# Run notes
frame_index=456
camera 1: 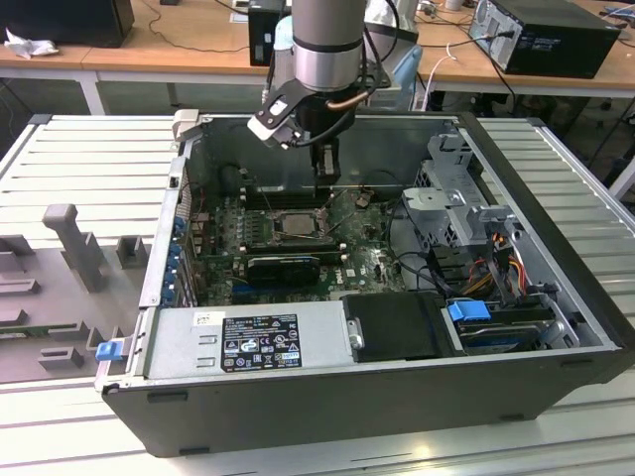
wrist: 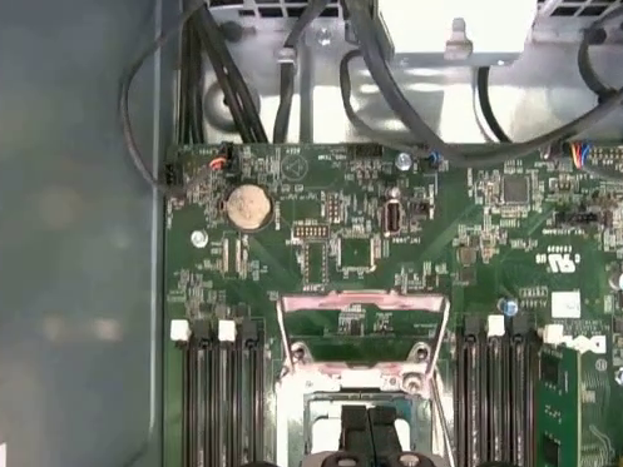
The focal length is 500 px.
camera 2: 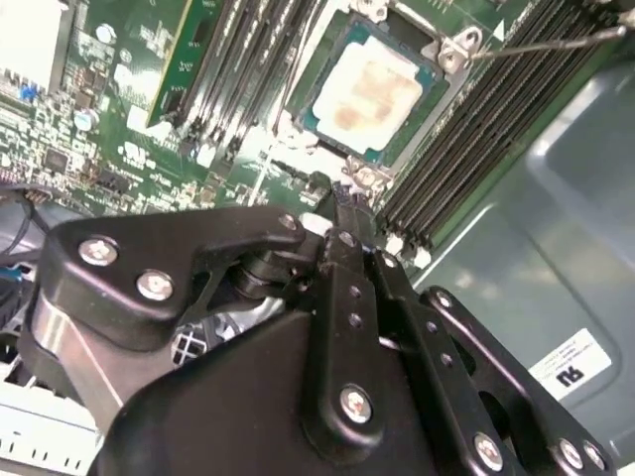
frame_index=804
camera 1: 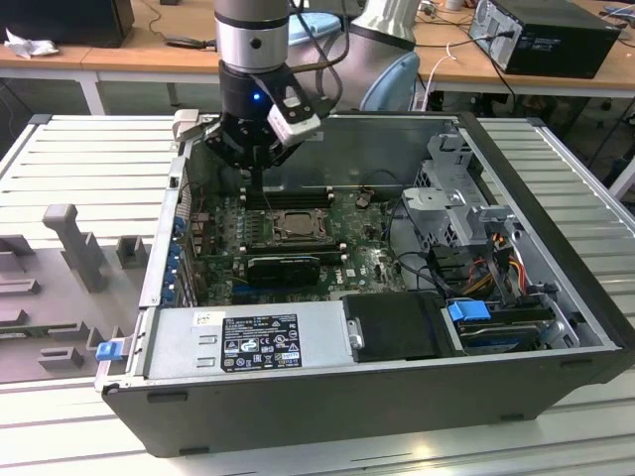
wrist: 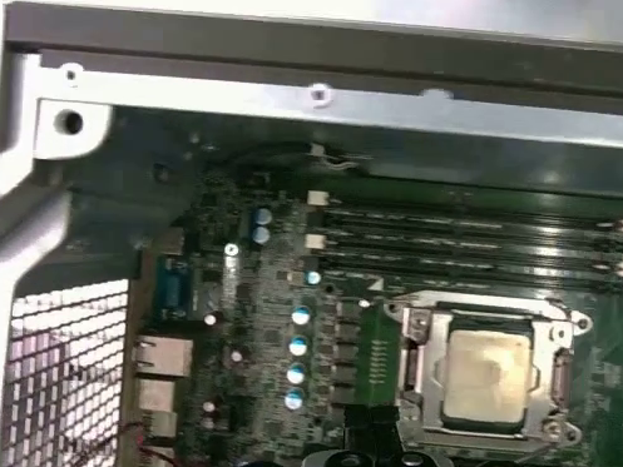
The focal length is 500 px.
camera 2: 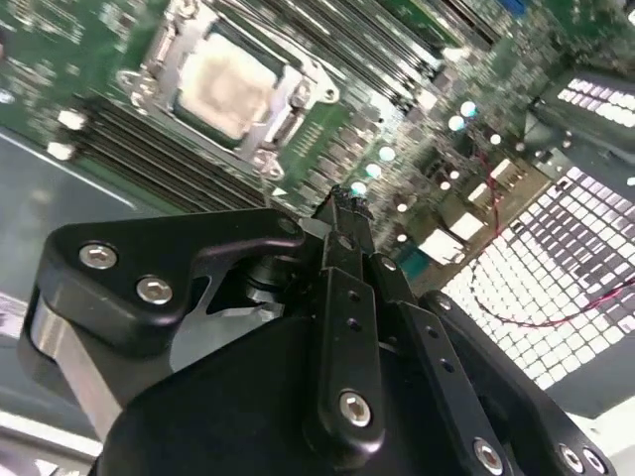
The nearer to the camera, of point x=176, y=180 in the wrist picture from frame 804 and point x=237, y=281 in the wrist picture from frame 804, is point x=176, y=180 in the wrist picture from frame 804.
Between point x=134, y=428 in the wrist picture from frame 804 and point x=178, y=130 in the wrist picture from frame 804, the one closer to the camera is point x=178, y=130 in the wrist picture from frame 804.
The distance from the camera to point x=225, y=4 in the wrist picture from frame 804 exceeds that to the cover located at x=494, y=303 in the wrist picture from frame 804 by 3.6 cm.
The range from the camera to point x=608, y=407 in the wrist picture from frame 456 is 21.6 cm.
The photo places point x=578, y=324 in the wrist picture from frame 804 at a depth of 23.6 cm.
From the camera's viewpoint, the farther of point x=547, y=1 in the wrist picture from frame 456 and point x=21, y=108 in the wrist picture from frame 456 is point x=547, y=1 in the wrist picture from frame 456.
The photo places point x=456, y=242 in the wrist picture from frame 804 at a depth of 24.0 cm.
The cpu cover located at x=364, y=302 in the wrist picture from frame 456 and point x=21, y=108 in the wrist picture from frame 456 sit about 14.3 cm from each other.
